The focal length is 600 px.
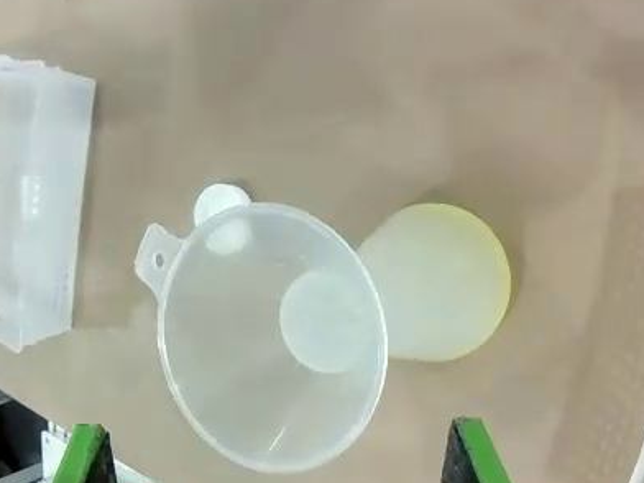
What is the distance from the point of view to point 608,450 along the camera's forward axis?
347 millimetres

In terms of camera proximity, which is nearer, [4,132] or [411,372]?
[411,372]

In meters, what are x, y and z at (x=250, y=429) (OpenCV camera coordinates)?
(-0.027, 0.074, 0.225)

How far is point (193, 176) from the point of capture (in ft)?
1.64

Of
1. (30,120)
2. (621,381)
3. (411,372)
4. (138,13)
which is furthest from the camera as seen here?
(30,120)

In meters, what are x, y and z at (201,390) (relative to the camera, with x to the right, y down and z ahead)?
(-0.048, 0.060, 0.231)

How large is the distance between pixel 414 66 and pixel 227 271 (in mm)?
234

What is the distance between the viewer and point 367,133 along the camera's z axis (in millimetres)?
420

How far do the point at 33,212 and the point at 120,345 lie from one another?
6.16 inches

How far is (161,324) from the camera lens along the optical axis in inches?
9.06

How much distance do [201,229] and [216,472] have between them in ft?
1.18

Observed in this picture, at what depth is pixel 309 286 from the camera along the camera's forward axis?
0.849 feet

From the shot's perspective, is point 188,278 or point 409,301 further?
point 409,301

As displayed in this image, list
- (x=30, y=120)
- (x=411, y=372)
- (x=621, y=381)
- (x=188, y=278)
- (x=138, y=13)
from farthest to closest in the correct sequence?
(x=30, y=120), (x=138, y=13), (x=411, y=372), (x=621, y=381), (x=188, y=278)

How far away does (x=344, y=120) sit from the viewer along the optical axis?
1.404 feet

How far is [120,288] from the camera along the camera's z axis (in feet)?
1.80

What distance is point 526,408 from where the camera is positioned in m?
0.38

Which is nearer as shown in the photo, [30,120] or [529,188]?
[529,188]

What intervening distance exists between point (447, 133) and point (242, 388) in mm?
236

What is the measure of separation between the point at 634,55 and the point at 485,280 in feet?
0.58

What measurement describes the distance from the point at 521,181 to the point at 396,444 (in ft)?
0.69

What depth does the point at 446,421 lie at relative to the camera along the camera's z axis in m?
0.40

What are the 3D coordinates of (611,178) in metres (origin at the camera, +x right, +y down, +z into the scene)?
(0.183, -0.041, 0.343)
